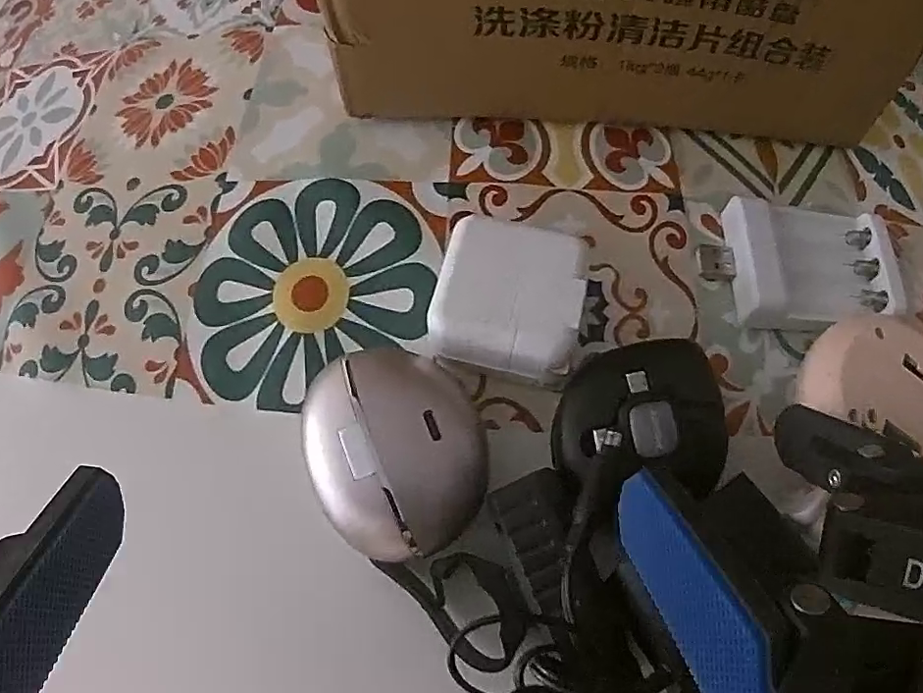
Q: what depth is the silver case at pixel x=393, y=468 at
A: About 15.4 centimeters.
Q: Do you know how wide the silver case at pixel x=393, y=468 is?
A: About 4.9 centimeters.
